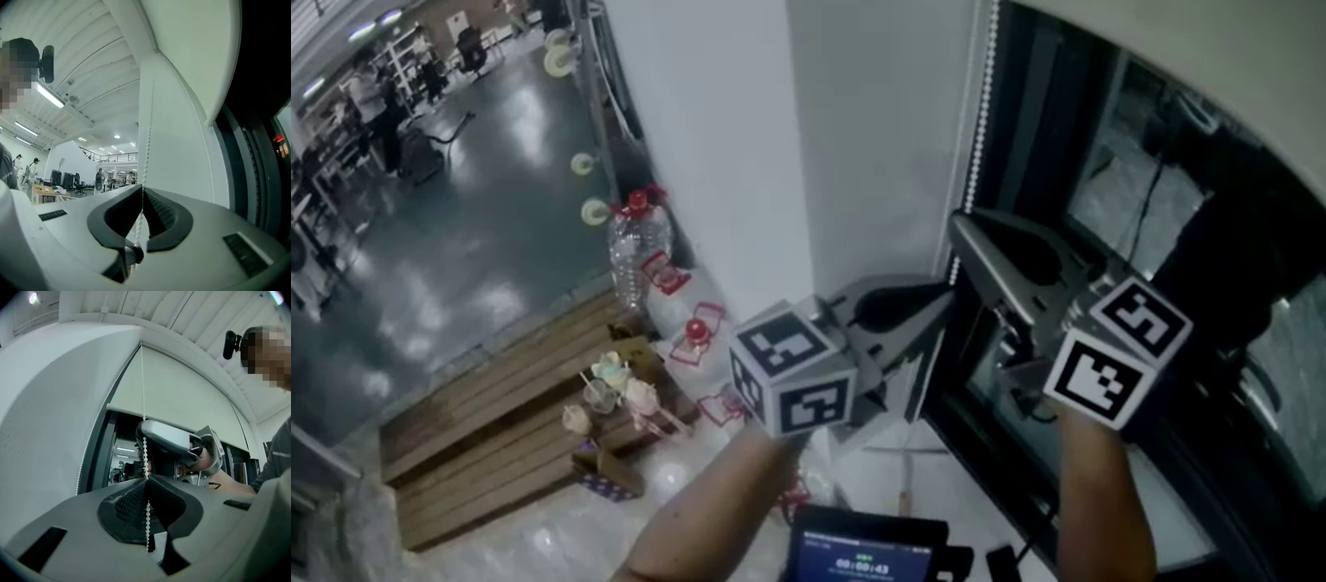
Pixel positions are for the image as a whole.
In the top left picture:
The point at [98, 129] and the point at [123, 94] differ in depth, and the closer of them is the point at [123, 94].
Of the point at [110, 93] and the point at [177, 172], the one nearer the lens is the point at [177, 172].
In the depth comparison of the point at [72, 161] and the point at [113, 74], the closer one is the point at [113, 74].
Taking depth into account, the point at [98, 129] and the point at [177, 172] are 8 feet apart.
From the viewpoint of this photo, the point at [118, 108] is 6 feet away.
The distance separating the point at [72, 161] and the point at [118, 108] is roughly 13 feet.
